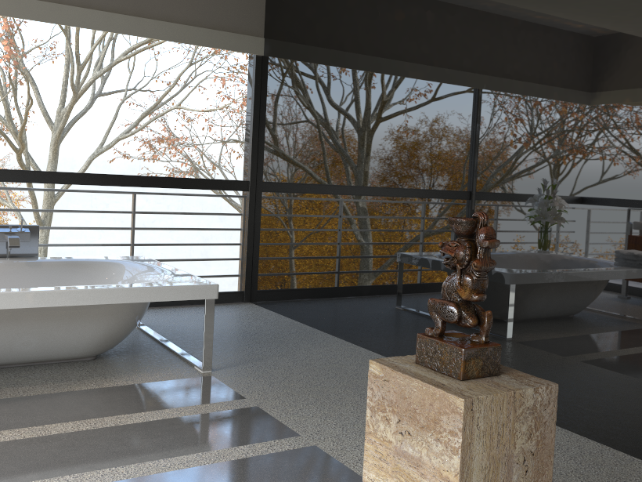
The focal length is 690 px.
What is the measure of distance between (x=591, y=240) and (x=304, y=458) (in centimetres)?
163

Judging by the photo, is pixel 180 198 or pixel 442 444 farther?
pixel 180 198

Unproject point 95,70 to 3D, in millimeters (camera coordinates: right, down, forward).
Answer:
(-5721, -4321, 17274)

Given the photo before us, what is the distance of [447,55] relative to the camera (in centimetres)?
404

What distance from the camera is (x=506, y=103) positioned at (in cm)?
367

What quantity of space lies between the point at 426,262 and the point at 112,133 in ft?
13.7

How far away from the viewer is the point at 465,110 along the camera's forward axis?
3.92 metres

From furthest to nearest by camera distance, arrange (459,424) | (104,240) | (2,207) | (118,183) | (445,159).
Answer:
(104,240) > (2,207) > (118,183) > (445,159) > (459,424)

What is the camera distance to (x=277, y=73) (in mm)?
5784

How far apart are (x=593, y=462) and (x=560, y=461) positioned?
5.6 inches

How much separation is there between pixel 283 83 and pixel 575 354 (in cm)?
336

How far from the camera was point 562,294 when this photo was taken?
339cm

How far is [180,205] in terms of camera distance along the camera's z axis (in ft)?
24.8

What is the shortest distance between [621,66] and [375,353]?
7.77ft

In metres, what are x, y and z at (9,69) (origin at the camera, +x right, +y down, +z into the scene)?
(-6.26, -3.45, 13.68)

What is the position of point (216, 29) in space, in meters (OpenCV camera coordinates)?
(-0.88, -1.78, 5.75)

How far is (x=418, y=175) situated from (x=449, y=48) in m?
0.78

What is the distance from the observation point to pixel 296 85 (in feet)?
18.1

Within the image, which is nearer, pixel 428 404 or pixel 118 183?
pixel 428 404

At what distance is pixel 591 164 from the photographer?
3238 mm

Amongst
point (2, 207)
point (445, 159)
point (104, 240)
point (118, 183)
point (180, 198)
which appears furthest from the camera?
point (180, 198)

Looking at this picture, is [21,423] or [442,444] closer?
[442,444]

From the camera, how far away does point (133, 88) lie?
19.6 m
